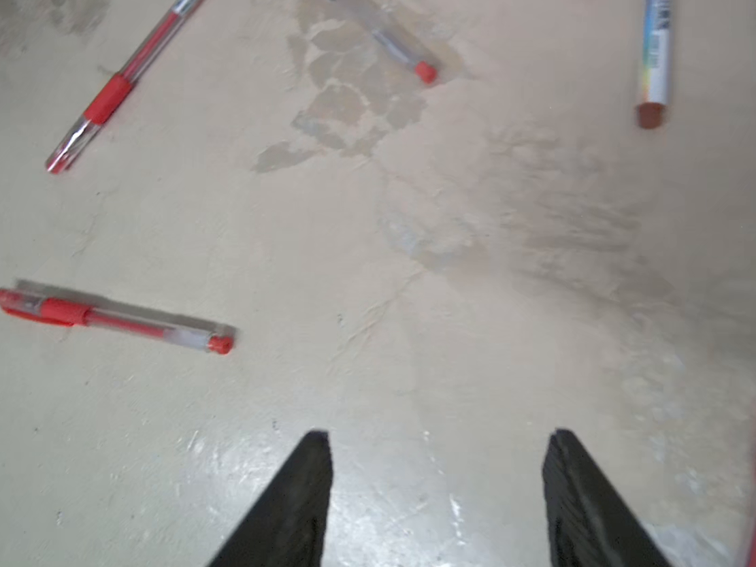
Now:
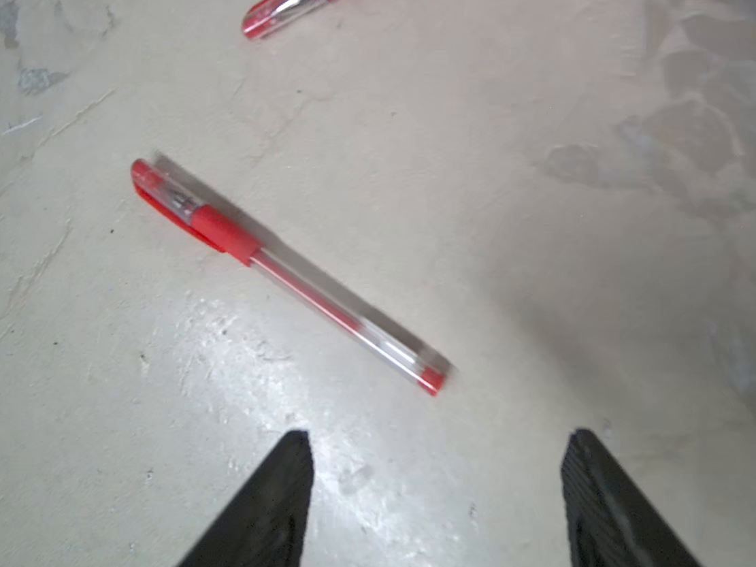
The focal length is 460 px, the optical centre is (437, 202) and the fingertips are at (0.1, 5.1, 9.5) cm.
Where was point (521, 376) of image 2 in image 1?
[280, 313]
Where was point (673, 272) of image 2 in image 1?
[351, 197]
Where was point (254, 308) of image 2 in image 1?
[102, 355]
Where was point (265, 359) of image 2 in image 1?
[117, 388]
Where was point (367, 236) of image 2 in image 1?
[162, 268]
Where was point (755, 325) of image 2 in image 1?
[407, 206]
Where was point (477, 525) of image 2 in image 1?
[280, 432]
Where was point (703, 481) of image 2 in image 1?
[407, 325]
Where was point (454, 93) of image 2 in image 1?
[192, 148]
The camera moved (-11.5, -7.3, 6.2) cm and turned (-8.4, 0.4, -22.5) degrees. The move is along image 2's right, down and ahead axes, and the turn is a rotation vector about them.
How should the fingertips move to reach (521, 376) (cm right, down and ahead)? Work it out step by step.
Same point in image 1: (280, 313)
Lens distortion: small
With the camera's turn undone = (280, 313) rotated by (8.4, -0.4, 22.5) degrees = (261, 178)
Parallax in x = 261 − 521 = -260 px
Pixels from centre = 261 − 437 = -176 px
Depth = (focal length × move right − pixels from centre × move ahead) ÷ parallax = (460 × (-11.5) − (-176) × 6.2) ÷ (-260) = (-5290 − (-1091.2)) ÷ (-260) = -4198.8 ÷ (-260) = 16.1 cm
Right of the camera ≈ 3.0 cm
Down from the camera ≈ 5.7 cm
From the fingertips = (right, down, depth) − fingertips = (3.0, 5.7, 16.1) − (0.1, 5.1, 9.5) = (2.9, 0.6, 6.6) cm
Would the fingertips close on that exact spot? no
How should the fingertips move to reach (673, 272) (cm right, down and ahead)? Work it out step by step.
Same point in image 1: (351, 197)
Lens distortion: small
With the camera's turn undone = (351, 197) rotated by (8.4, -0.4, 22.5) degrees = (368, 97)
Parallax in x = 368 − 673 = -305 px
Pixels from centre = 368 − 437 = -69 px
Depth = (focal length × move right − pixels from centre × move ahead) ÷ parallax = (460 × (-11.5) − (-69) × 6.2) ÷ (-305) = (-5290 − (-427.8)) ÷ (-305) = -4862.2 ÷ (-305) = 15.9 cm
Right of the camera = (x − centre x) × depth ÷ focal length = (673 − 437) × 15.9 ÷ 460 = 8.2 cm
Down from the camera = (y − centre y) × depth ÷ focal length = (272 − 202) × 15.9 ÷ 460 = 2.4 cm
From the fingertips = (right, down, depth) − fingertips = (8.2, 2.4, 15.9) − (0.1, 5.1, 9.5) = (8.1, -2.7, 6.4) cm
Would the fingertips close on that exact spot? no
